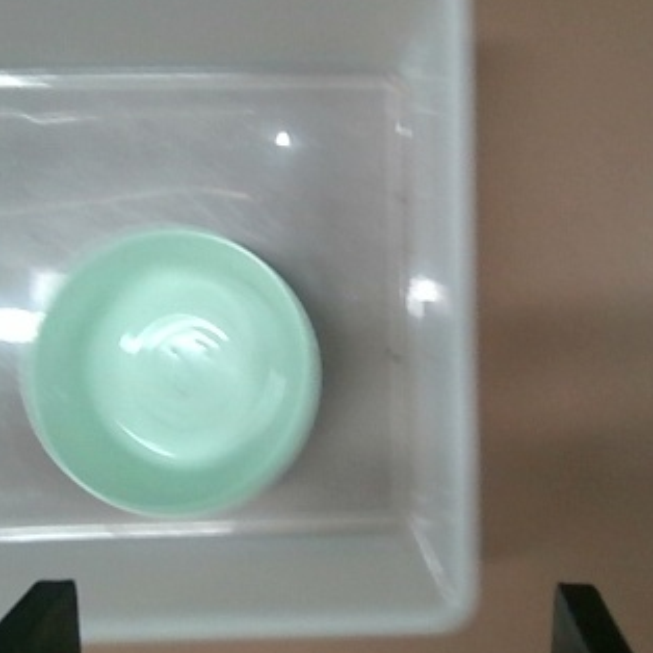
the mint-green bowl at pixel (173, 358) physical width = 12.5 cm
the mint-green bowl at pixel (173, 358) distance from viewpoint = 37.7 cm
